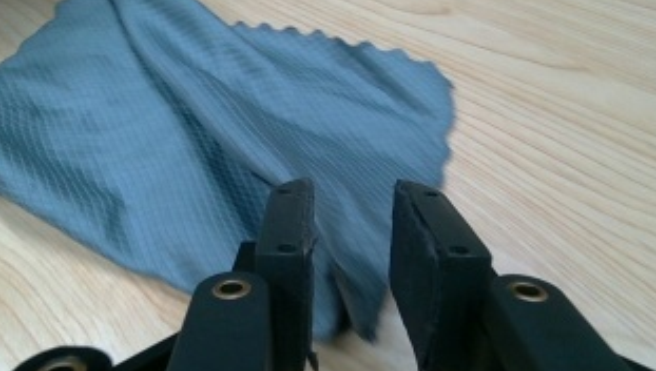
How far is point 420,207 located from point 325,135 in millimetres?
89

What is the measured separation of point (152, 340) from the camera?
0.14 meters

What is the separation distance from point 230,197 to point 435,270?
3.97 inches

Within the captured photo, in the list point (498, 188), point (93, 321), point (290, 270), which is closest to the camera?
point (290, 270)

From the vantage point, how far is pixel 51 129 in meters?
0.18

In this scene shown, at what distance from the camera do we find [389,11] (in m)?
0.22

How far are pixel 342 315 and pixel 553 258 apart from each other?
7.1 centimetres

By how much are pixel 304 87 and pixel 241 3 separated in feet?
0.23

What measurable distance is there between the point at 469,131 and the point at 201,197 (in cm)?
10.3

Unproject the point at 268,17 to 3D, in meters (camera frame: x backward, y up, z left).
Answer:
(-0.221, 0.080, 0.028)

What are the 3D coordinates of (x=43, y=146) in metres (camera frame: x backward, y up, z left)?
(-0.176, 0.015, 0.111)

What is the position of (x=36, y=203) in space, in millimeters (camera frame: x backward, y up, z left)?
(-159, -6, 104)

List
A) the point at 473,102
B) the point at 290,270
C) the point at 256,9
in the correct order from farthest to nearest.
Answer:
the point at 256,9
the point at 473,102
the point at 290,270

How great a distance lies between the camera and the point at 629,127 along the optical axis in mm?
176

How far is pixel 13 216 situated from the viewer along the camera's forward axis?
0.532 ft

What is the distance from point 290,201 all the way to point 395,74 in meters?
0.11

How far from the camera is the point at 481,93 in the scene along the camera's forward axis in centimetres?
18.8

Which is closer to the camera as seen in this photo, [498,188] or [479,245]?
[479,245]

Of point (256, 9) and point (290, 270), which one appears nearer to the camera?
point (290, 270)

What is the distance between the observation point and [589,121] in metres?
0.18

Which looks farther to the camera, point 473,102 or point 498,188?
point 473,102

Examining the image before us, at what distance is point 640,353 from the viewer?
130 millimetres

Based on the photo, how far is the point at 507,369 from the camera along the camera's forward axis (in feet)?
0.21
